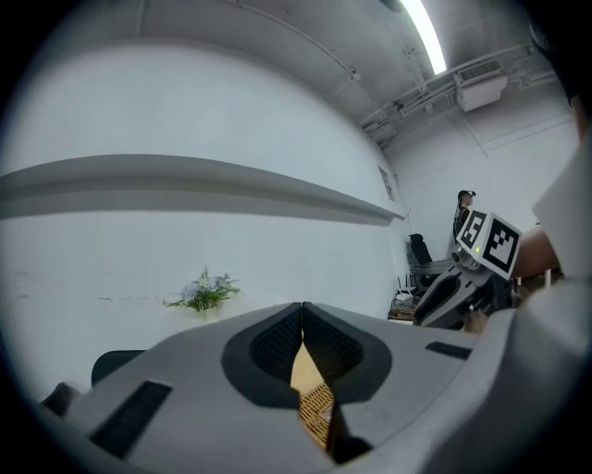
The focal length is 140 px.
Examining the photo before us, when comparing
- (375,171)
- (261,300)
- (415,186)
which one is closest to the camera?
(261,300)

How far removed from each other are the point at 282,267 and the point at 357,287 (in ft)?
2.41

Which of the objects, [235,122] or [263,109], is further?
[263,109]

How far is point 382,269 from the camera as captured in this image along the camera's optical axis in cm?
144.2

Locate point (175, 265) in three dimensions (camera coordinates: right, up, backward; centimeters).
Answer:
(-47.8, -11.4, -43.5)

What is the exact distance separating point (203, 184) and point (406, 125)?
333.5 cm

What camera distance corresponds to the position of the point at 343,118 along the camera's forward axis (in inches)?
59.50

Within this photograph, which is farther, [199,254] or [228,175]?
[228,175]

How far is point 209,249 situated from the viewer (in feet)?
1.74

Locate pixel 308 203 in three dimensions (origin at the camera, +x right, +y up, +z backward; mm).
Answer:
(69, 224, -938)

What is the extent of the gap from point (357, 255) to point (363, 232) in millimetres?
272

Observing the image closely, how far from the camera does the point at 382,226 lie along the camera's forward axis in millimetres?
1687

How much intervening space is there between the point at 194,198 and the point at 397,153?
128.48 inches

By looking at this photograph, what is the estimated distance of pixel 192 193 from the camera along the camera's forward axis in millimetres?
524

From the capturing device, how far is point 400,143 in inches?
82.37

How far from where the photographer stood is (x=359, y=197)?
108.2cm

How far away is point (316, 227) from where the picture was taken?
0.94 metres

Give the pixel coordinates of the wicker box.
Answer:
(318,417)
